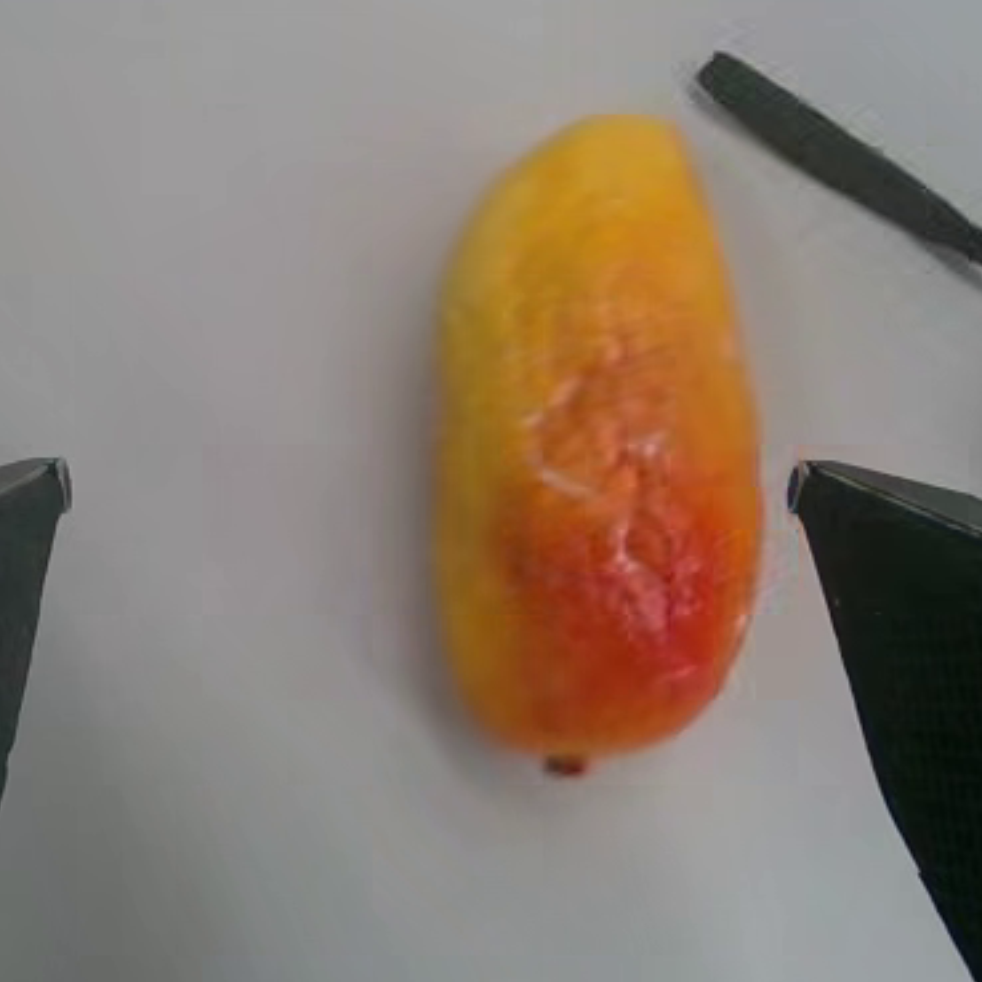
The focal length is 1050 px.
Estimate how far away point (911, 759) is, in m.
0.08
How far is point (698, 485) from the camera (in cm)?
14.9
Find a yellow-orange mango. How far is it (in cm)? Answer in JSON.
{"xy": [600, 509], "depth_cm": 14.7}
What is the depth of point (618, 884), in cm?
16.8
